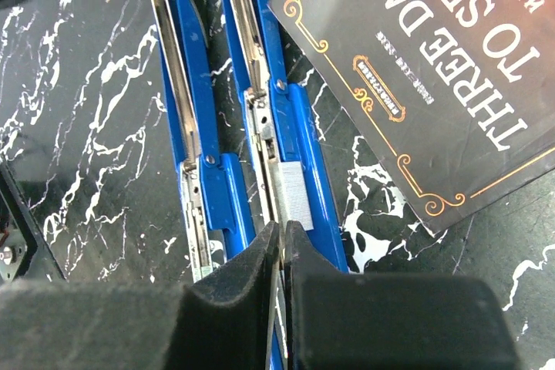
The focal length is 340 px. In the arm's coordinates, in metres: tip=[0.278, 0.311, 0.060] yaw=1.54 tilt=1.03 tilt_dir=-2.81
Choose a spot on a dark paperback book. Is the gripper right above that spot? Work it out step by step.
Dark paperback book: pixel (476, 84)
Going straight down, the gripper lands at: (322, 223)
Gap right in the image ≈ 0.079 m
Gap up in the image ≈ 0.060 m
Image right, in the arm's axes = (cos(yaw), sin(yaw)) = (cos(1.54), sin(1.54)) = (0.031, 1.000)
Image up, in the arm's axes = (-sin(yaw), cos(yaw)) = (-1.000, 0.031)
Move = gap right × image right + gap up × image up = 0.079 × (0.031, 1.000) + 0.060 × (-1.000, 0.031) = (-0.058, 0.081) m
Goal = tip + move = (0.278, 0.311) + (-0.058, 0.081) = (0.220, 0.392) m
Distance to move = √((-0.058)² + 0.081²) = 0.100 m
Lined up (within 0.02 m)? 0.100 ≥ 0.02, so no
